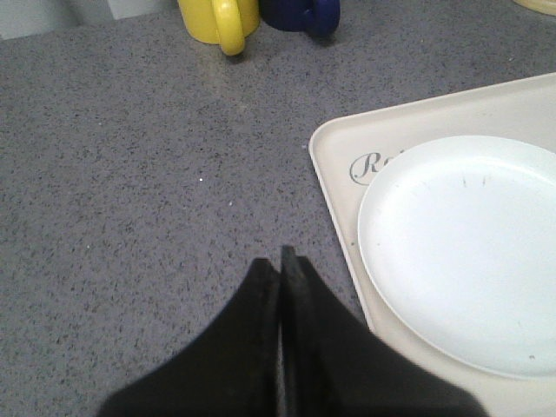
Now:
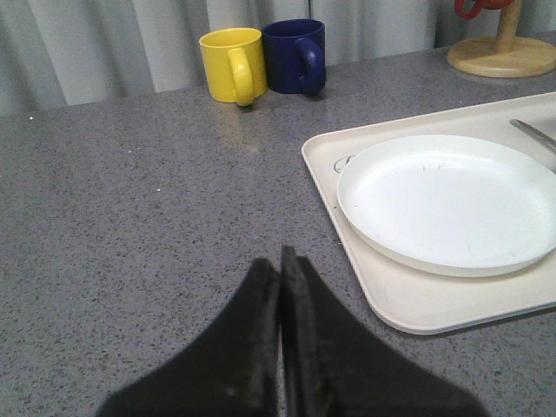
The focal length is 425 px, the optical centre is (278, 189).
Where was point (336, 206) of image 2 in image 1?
[354, 242]
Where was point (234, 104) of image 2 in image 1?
[218, 49]
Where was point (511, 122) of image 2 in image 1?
out of view
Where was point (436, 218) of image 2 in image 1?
[481, 273]
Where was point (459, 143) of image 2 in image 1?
[513, 148]
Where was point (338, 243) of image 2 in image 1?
[358, 307]
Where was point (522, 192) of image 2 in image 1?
out of view
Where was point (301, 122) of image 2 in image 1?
[306, 85]
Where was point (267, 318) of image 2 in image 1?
on the gripper
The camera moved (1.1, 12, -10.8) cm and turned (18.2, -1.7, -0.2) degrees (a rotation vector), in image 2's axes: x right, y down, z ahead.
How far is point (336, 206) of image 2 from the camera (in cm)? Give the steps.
Same point in image 1: (354, 242)
Lens distortion: small
Without the rotation = (354, 242) rotated by (-18.2, 1.7, 0.2) degrees = (375, 391)
Disparity in y = 391 - 206 = 185 px
Pixels from centre = 391 - 189 = 202 px
Depth = (focal length * move down - pixels from centre * move ahead) / disparity = (425 * 12 - 202 * (-10.8)) / 185 = (5100 - (-2181.6)) / 185 = 7281.6 / 185 = 39.4 cm
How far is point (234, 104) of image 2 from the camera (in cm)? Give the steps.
Same point in image 1: (218, 49)
Lens distortion: small
Without the rotation = (218, 49) rotated by (-18.2, 1.7, 0.2) degrees = (234, 189)
Disparity in y = 189 - 104 = 85 px
Pixels from centre = 189 - 189 = 0 px
Depth = (focal length * move down - pixels from centre * move ahead) / disparity = (425 * 12 - 0 * (-10.8)) / 85 = (5100 - 0) / 85 = 5100 / 85 = 60.0 cm
